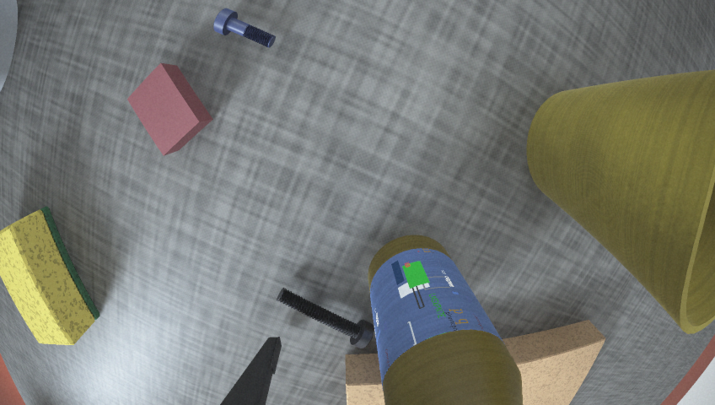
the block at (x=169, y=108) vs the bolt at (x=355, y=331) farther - The bolt.
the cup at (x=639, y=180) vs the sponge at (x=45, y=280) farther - The sponge.
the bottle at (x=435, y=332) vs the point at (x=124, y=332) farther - The point at (x=124, y=332).
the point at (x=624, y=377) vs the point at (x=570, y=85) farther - The point at (x=624, y=377).
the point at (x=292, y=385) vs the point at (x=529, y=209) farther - The point at (x=292, y=385).
